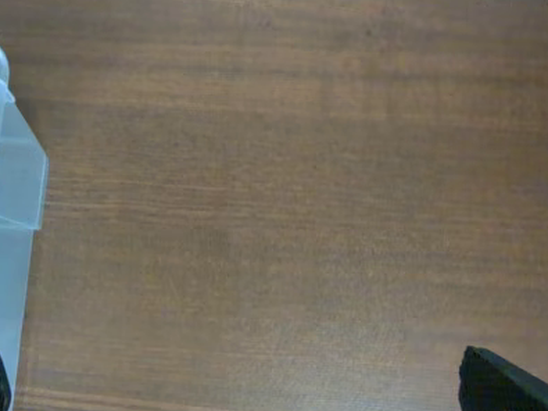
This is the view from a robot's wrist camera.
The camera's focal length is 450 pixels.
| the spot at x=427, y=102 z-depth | 43cm |
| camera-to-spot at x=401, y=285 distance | 38cm |
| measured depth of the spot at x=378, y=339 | 37cm |
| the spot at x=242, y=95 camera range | 40cm |
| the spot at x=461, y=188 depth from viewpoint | 41cm |
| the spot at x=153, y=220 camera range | 36cm |
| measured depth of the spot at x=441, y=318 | 38cm |
